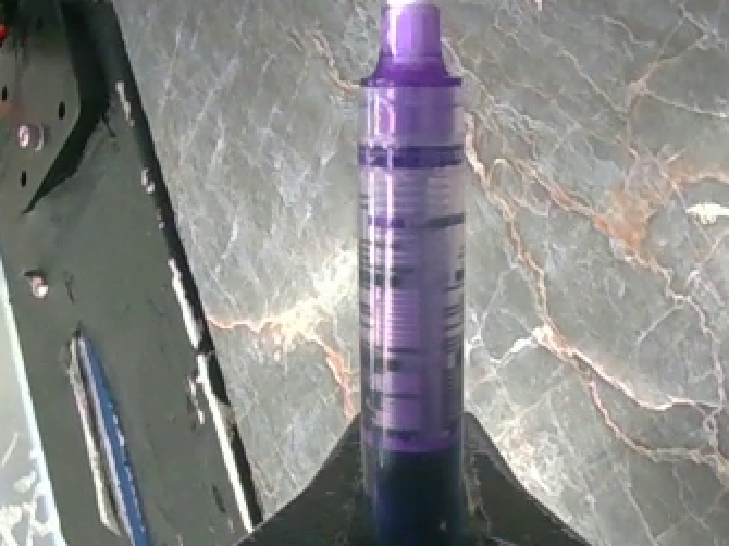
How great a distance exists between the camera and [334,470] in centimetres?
11.3

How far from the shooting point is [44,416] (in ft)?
1.17

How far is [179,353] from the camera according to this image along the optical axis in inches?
11.23

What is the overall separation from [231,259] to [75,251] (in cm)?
9.8

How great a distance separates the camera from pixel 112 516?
0.31 meters

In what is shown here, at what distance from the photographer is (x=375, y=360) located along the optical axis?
0.10 m

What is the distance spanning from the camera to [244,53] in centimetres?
26.1

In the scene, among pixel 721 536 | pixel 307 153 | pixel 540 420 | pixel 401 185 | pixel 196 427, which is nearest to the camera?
pixel 401 185

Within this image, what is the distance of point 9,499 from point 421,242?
338 millimetres

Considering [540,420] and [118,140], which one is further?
[118,140]

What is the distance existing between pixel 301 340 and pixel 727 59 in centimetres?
12.7

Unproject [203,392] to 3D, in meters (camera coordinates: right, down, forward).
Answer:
(-0.046, 0.035, 0.274)

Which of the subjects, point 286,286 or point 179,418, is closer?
point 286,286

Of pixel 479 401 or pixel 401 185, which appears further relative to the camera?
pixel 479 401

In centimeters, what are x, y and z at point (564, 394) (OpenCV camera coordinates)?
(3.8, 2.3, 17.4)

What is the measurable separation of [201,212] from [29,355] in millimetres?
131

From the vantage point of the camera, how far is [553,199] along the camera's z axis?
0.18 metres

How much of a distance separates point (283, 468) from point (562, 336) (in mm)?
98

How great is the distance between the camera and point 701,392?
0.498 feet

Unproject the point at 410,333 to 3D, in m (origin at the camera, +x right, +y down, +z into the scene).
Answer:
(0.005, 0.006, 0.098)

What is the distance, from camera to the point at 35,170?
0.35m

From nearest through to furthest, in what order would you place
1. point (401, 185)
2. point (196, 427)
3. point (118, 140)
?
1. point (401, 185)
2. point (196, 427)
3. point (118, 140)

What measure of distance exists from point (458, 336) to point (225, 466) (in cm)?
17.9
